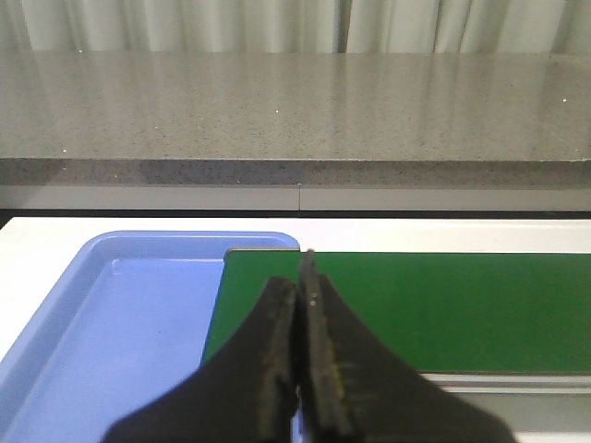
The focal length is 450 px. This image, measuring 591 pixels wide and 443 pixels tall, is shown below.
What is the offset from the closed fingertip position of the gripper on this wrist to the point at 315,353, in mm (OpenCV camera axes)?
(4, -7, -37)

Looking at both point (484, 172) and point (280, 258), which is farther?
point (484, 172)

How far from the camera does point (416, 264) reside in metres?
0.451

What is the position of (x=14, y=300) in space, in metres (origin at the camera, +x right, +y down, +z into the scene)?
(-0.305, 0.105, 0.497)

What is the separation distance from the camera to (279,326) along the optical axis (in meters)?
0.085

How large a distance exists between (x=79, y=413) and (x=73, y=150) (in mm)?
353

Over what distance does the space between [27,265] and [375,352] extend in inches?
22.90

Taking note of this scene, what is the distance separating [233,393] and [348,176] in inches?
21.99

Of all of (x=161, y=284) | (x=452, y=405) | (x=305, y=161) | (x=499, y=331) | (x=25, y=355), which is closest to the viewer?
(x=452, y=405)

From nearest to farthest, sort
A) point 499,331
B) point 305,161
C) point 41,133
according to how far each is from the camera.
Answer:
point 499,331 → point 305,161 → point 41,133

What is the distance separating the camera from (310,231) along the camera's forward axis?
62.0 cm

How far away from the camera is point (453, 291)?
418 mm

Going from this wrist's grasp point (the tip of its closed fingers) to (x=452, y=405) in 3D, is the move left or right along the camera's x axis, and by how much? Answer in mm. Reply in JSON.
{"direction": "right", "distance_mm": 20}

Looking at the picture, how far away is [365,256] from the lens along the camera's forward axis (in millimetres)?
464

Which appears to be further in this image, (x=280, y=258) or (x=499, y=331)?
(x=280, y=258)

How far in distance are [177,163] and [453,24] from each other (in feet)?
2.485

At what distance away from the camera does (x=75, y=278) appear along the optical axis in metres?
0.491

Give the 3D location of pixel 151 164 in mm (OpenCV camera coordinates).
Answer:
(-189, -50, 599)

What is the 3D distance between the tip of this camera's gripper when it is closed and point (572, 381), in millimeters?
319

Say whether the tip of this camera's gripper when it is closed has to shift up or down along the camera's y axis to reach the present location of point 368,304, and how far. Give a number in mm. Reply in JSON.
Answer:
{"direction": "down", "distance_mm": 57}

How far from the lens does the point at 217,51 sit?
1.077 meters

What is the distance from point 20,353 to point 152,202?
0.269 meters

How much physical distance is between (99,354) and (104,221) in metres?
0.243

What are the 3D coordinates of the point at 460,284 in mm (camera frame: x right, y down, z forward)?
(153, 76, 425)

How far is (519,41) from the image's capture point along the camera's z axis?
1049mm

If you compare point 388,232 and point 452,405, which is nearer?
point 452,405

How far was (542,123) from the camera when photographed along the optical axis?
2.353ft
